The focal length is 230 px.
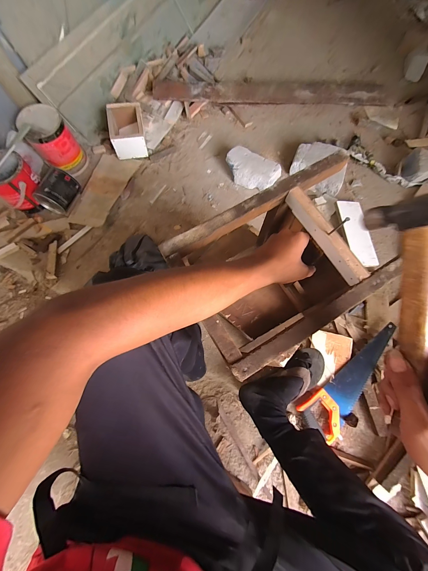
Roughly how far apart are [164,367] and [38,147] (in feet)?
3.306

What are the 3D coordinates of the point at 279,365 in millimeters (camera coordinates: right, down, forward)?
(149, 182, 523)

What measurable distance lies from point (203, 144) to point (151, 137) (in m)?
0.226

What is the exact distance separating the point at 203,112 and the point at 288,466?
4.345 ft

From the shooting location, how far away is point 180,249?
32.5cm

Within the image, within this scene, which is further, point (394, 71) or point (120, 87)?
point (394, 71)

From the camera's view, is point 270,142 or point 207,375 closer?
point 207,375

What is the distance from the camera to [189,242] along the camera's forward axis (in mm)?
327

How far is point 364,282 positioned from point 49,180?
3.345ft

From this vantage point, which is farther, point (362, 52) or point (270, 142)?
point (362, 52)

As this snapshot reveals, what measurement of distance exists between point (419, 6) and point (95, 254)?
211.7 centimetres

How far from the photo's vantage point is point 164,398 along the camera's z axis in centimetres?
29.6

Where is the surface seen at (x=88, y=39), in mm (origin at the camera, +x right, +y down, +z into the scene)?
(-512, -1001, 934)

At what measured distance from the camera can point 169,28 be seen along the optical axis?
3.744ft

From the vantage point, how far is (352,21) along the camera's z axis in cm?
121.7

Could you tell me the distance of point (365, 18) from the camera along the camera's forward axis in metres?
1.220

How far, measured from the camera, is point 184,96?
3.348 ft

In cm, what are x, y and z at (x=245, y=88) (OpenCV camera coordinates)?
(14.6, -89.9, 105.1)

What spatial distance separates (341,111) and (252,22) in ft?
2.505

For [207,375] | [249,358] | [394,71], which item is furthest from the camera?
[394,71]

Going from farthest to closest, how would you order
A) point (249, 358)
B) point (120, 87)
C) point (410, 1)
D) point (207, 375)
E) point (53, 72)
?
point (410, 1)
point (120, 87)
point (53, 72)
point (207, 375)
point (249, 358)

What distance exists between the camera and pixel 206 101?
3.390ft

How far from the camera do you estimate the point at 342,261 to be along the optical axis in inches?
12.93
